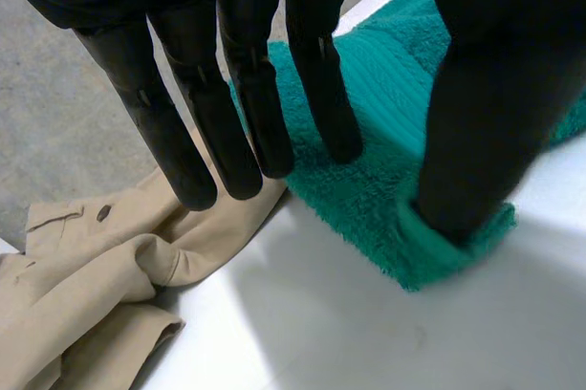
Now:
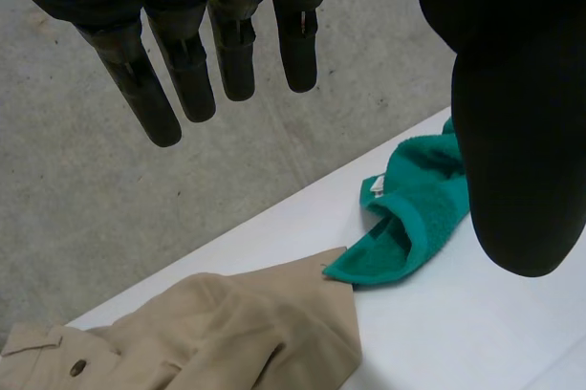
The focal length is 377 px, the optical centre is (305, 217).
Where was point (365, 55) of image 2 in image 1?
out of view
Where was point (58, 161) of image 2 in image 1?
[30, 41]
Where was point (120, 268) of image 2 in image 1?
[132, 158]
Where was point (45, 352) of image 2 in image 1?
[69, 221]
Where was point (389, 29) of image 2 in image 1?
out of view
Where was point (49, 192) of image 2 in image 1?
[31, 81]
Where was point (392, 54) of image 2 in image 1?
out of view
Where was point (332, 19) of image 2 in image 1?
out of view
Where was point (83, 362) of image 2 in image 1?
[108, 207]
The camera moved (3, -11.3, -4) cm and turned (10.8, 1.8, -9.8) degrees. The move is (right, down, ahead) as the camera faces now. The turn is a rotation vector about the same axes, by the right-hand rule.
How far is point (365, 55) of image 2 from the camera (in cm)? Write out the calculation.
Match in image 1: out of view, so can't triangulate
Estimated depth ≈ 70.4 cm
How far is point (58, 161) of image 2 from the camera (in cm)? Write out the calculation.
Match in image 1: (30, 41)
Lens distortion: small
With the camera's turn undone = (30, 41) rotated by (-10.8, -1.8, 9.8) degrees = (60, 77)
Shift in y = 77 − 161 = -84 px
Pixels from centre = 77 − 217 = -140 px
Depth = (focal length × move down − pixels from centre × move ahead) ÷ shift = (377 × (-11.3) − (-140) × (-4)) ÷ (-84) = (-4260.1 − 560) ÷ (-84) = -4820.1 ÷ (-84) = 57.4 cm
